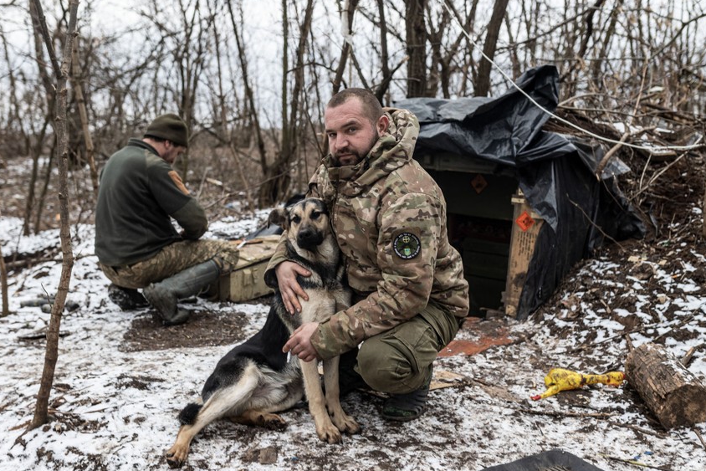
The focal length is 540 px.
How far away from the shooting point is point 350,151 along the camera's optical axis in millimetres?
2761

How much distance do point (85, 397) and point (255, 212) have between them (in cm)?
593

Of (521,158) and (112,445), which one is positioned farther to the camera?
(521,158)

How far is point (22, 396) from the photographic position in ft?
10.3

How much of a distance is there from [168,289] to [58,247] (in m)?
3.65

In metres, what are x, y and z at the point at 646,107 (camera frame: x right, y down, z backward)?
(3.54, -1.55, -6.45)

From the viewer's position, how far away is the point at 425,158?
5.57 metres

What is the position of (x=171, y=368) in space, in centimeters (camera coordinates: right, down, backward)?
(-126, 92, -372)

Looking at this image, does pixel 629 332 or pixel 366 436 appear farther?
pixel 629 332

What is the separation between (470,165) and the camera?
17.7 ft

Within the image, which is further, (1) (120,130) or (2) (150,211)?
(1) (120,130)

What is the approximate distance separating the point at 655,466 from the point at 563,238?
2.84m

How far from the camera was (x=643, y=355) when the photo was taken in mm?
3250

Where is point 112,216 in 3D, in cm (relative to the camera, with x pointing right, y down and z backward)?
(-218, -17, -487)

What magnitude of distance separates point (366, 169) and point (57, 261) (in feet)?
17.0

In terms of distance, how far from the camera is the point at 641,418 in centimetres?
299

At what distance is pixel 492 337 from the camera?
471 cm

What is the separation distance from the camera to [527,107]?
509cm

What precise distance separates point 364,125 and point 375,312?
0.94 meters

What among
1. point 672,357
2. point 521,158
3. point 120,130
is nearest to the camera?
point 672,357

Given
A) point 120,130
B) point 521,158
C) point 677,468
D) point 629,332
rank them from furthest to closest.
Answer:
1. point 120,130
2. point 521,158
3. point 629,332
4. point 677,468

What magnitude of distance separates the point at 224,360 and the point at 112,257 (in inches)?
103

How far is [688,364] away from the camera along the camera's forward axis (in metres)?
3.48
